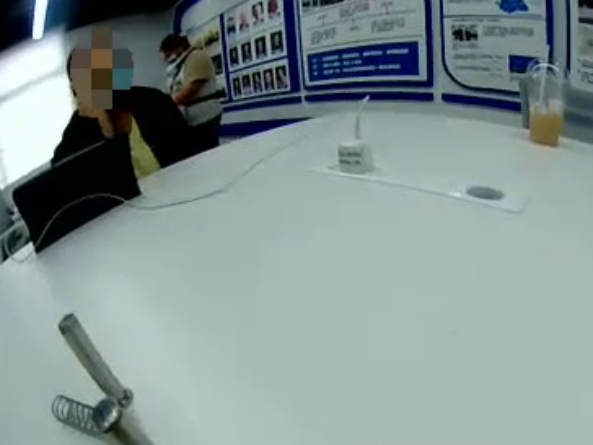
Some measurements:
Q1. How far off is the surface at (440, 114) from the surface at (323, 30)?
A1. 119.5 cm

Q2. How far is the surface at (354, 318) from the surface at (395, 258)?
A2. 6.9 cm

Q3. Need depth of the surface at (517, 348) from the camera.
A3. 13.7 cm

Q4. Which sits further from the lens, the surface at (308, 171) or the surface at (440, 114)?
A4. the surface at (440, 114)

